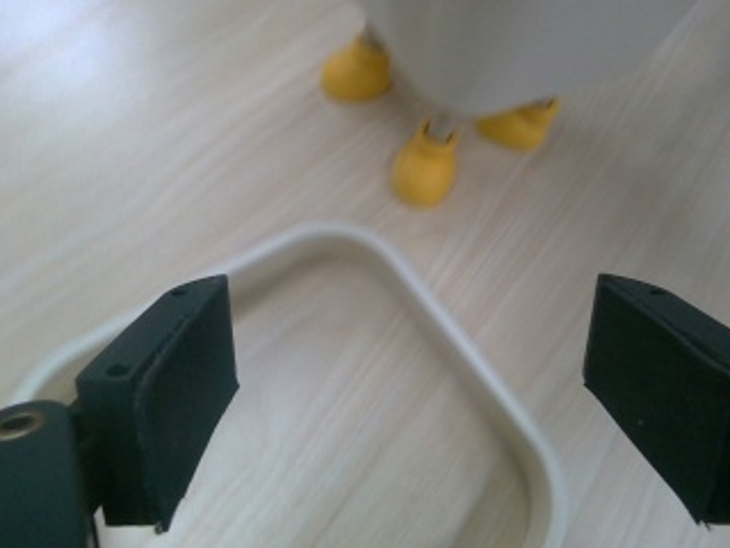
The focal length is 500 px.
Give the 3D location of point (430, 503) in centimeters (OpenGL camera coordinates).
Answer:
(2.8, -9.9, -21.2)

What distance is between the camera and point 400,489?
21.3 centimetres

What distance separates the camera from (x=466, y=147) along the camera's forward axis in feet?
1.016

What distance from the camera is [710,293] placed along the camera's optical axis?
0.286 metres

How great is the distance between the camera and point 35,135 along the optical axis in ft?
0.872

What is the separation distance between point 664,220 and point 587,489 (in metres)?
0.176

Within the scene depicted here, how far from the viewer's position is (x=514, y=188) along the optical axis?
0.983 ft

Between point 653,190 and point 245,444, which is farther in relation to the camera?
point 653,190

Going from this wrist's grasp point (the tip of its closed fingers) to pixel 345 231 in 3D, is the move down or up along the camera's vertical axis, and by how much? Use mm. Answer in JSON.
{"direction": "up", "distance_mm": 29}

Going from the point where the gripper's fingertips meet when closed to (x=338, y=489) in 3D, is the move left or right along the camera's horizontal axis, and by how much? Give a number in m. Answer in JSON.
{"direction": "left", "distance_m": 0.021}

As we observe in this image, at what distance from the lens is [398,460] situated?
21.8 cm

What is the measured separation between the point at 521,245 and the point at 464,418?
0.349 feet

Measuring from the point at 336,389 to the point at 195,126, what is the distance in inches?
6.80

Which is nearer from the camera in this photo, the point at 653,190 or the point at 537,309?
the point at 537,309

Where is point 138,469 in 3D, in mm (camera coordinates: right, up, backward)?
(-30, -26, -65)

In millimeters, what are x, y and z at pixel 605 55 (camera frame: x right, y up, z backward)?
(114, 104, -234)

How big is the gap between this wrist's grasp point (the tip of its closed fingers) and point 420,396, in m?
0.132

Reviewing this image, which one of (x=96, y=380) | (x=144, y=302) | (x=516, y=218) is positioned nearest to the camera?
(x=96, y=380)

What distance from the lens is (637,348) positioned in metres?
0.083

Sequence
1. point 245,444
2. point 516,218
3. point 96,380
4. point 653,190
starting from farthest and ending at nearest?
point 653,190
point 516,218
point 245,444
point 96,380

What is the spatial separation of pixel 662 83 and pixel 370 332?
30.4 cm

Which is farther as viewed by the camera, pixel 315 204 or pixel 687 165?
pixel 687 165

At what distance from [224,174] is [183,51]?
0.101 m

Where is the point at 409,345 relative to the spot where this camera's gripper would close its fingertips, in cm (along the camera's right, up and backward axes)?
(1.2, -2.9, -13.1)

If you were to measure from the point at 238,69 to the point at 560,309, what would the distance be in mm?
241

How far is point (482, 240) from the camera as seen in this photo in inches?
10.98

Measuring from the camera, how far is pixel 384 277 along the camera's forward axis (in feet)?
0.849
